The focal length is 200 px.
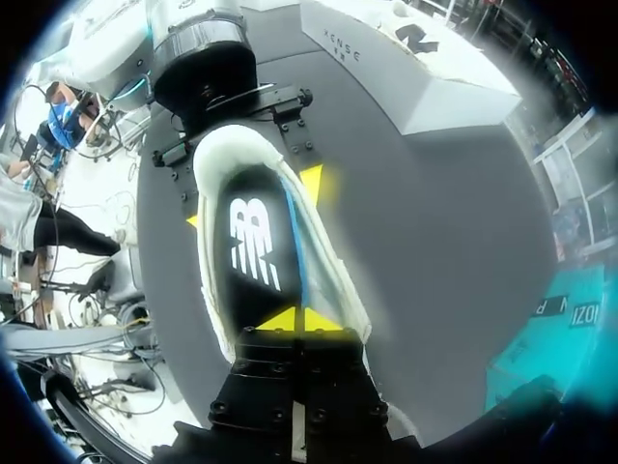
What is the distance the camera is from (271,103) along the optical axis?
0.134 m

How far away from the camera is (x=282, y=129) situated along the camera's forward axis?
14.9 centimetres

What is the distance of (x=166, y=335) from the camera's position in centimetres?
18.1

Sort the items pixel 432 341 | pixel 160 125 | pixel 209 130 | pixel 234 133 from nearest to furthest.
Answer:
pixel 234 133 → pixel 209 130 → pixel 432 341 → pixel 160 125

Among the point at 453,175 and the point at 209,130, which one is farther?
the point at 453,175

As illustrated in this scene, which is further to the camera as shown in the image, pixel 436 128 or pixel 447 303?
pixel 436 128

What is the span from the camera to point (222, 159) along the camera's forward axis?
4.10 inches

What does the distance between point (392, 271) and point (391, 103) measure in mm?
200

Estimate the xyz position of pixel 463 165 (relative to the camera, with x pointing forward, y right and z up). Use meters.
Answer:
(0.200, 0.215, 0.090)

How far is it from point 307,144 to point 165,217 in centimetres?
19.0

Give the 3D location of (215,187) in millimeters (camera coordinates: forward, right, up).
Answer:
(113, -52, 28)

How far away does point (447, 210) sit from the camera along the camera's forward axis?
19.0 centimetres

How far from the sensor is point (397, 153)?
0.679 ft

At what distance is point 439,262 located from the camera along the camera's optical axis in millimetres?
179

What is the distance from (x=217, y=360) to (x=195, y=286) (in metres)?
0.083

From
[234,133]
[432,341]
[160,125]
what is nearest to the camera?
[234,133]

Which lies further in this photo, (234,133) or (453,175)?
(453,175)

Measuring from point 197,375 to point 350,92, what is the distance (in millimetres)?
413

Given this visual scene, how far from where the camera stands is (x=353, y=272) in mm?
184

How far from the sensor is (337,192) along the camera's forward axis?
0.201 m

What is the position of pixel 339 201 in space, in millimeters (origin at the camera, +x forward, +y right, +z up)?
(199, 37, 31)

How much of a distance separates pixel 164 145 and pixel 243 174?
0.236 meters

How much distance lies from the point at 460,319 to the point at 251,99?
11.76 inches
